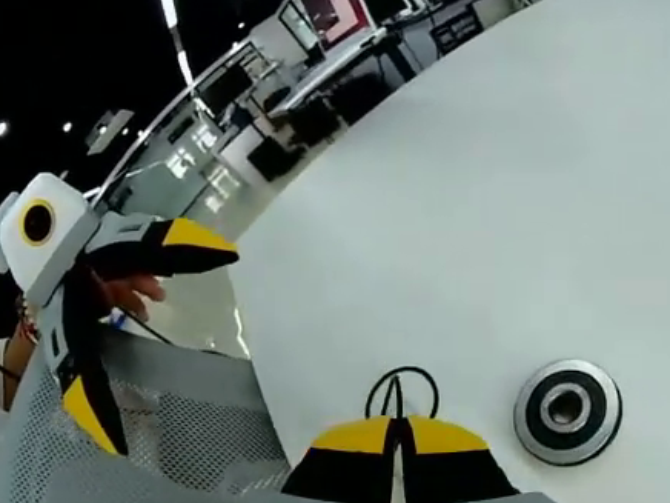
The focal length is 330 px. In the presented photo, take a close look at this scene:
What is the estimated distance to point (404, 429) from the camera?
90 millimetres

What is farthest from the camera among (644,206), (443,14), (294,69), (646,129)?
(294,69)

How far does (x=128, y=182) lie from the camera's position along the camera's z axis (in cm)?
401.9

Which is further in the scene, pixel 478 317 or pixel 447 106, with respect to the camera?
pixel 447 106

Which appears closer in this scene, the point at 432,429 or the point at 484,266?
the point at 432,429

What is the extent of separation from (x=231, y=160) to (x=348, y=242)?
3330mm

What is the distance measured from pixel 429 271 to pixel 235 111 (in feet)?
11.442

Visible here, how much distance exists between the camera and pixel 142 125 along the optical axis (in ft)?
12.616

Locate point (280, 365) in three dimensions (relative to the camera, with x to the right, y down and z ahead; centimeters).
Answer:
(-4.5, 8.8, 24.1)

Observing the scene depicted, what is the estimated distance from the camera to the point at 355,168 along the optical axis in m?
0.400

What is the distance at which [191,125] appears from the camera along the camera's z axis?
4.097 meters

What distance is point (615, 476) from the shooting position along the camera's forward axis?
6.4 cm

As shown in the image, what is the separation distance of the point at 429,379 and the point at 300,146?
3481mm

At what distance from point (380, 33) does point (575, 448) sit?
65.7cm

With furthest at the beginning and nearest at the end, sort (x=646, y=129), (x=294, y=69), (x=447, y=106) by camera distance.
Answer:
(x=294, y=69) > (x=447, y=106) > (x=646, y=129)

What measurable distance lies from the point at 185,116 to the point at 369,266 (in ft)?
15.787

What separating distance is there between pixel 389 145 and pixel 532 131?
189mm

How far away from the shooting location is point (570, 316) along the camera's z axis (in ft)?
0.399

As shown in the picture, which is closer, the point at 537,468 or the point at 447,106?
the point at 537,468

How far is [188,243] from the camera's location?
0.166m

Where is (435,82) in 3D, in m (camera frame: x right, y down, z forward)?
(0.156, -0.285, 0.470)

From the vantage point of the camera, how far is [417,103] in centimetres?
44.0

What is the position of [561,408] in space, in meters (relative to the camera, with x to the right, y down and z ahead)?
(0.080, 0.059, 0.087)
